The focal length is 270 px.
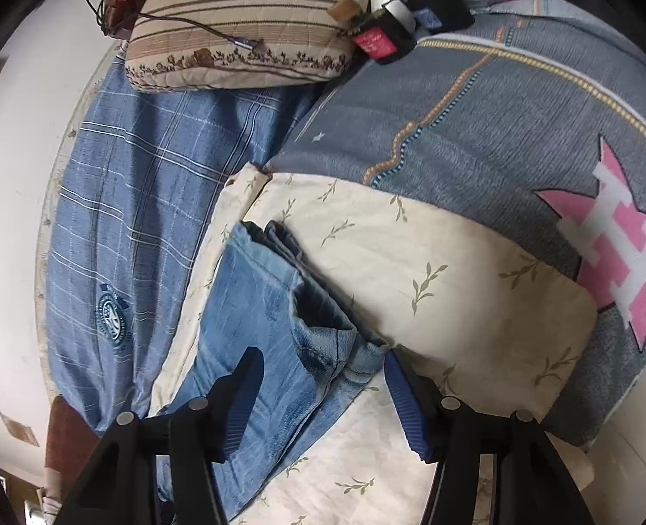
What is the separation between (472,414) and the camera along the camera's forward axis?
6.2 cm

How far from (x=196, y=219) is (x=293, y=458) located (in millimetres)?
376

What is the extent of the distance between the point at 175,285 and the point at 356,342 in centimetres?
41.9

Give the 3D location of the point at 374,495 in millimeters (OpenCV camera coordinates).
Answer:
(26, 116, 92)

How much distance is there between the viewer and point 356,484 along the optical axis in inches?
4.01

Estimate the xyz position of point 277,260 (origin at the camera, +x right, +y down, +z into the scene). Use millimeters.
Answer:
(-28, -1, 165)

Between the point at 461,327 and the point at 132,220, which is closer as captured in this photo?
the point at 461,327

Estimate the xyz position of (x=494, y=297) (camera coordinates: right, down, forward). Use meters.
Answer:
(0.072, 0.013, 0.093)

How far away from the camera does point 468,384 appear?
0.289 ft

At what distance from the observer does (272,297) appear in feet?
0.54

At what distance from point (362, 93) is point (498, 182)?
0.18m

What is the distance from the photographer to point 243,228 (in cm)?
19.4

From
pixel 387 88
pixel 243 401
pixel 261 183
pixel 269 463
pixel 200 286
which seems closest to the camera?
pixel 243 401

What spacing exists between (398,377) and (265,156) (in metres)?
0.39

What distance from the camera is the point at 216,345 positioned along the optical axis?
0.21 metres

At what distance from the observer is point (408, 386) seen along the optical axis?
8.3cm

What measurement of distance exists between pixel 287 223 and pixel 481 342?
6.88 inches

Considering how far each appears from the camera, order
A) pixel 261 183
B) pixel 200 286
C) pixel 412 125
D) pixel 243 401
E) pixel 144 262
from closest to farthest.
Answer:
pixel 243 401, pixel 412 125, pixel 261 183, pixel 200 286, pixel 144 262

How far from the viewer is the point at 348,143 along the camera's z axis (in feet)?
0.67

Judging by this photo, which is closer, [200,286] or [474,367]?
[474,367]

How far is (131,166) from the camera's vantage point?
34.7 centimetres

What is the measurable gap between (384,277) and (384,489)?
112 millimetres
